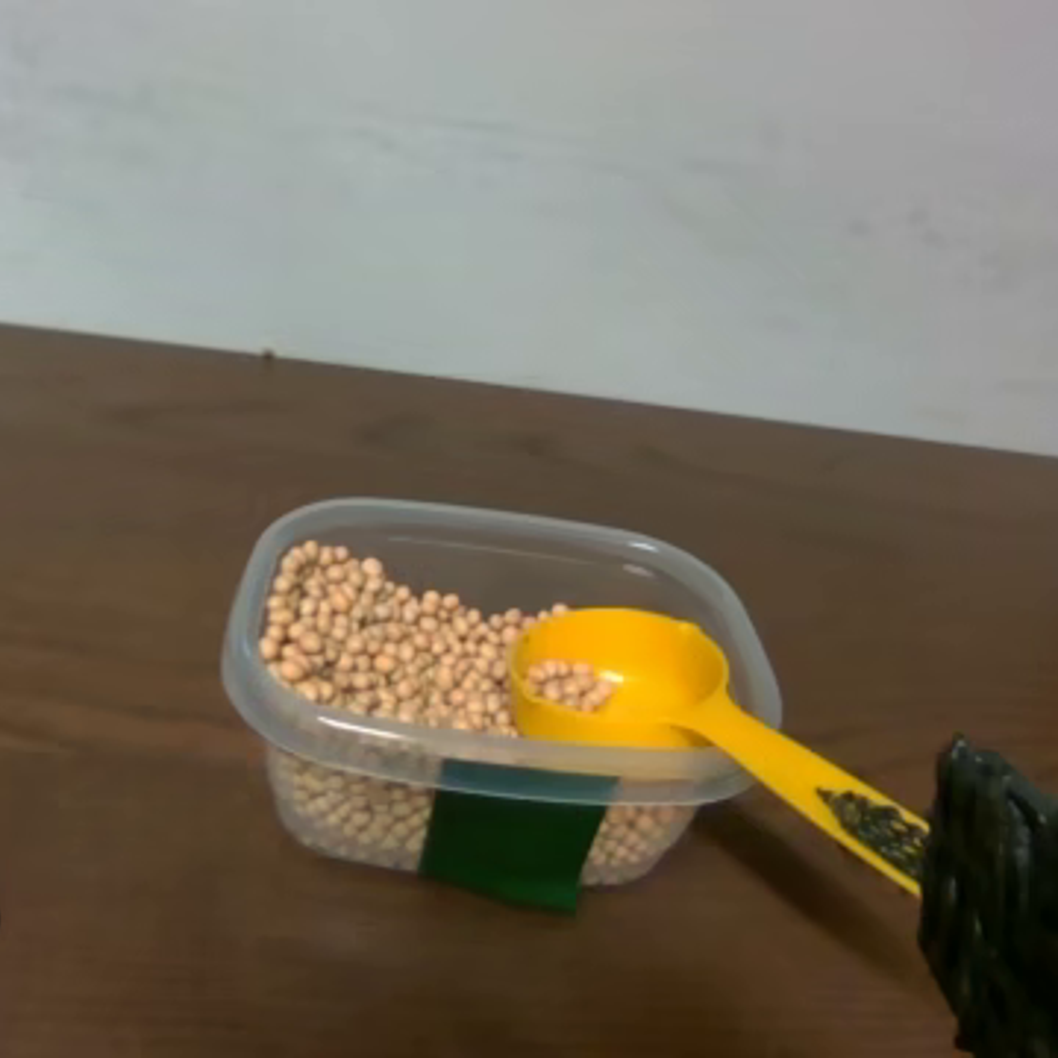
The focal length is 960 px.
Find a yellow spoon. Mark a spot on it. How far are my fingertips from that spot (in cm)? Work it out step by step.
Where the fingertips would meet: at (423, 874), depth ≈ 9.5 cm
Yellow spoon: at (621, 650), depth ≈ 31.0 cm
Ahead = object depth - fingertip depth = 31.0 - 9.5 = 21.5 cm
Right of the fingertips ≈ 6.4 cm
Down from the fingertips ≈ 0.6 cm
Straight-line distance = √(ahead² + right² + down²) = √(21.5² + 6.4² + 0.6²) = 22.4 cm
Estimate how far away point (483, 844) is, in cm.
27.0
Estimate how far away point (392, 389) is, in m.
0.590
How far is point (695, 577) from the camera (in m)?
0.322
